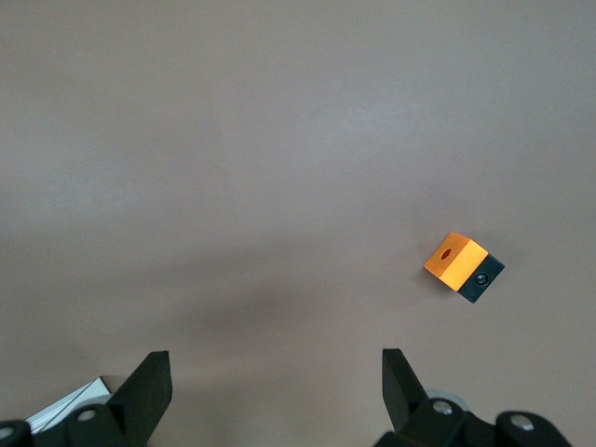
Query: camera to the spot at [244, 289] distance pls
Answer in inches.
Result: 24in.
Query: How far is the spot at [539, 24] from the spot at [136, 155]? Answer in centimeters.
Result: 65cm.
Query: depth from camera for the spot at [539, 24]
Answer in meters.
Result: 0.53m.
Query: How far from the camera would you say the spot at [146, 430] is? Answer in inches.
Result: 5in.
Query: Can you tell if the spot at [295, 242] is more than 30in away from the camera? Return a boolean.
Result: False
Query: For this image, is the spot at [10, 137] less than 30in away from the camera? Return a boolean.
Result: True
